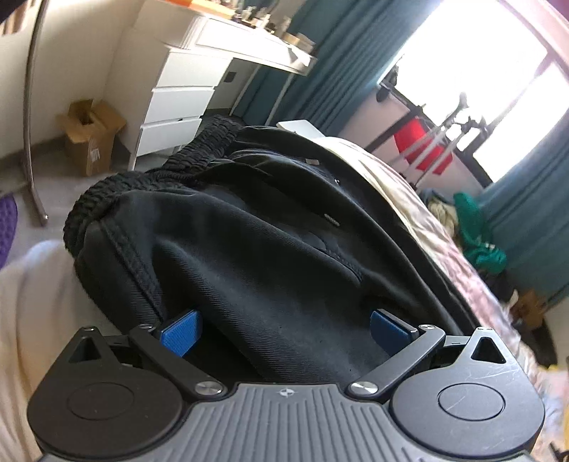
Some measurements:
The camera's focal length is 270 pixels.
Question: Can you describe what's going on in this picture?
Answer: A dark garment is spread out on what looks like a bed, with a two-fingered gripper reaching in from the bottom of the view. Behind it are a white drawer unit, a cardboard box on the floor, curtains and a bright window.

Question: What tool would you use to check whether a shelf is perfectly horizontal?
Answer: A spirit level

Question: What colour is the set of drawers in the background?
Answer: White

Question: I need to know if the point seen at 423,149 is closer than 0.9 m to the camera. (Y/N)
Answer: N

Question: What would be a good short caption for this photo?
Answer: A robotic gripper hovers over a dark garment laid out in a bedroom.

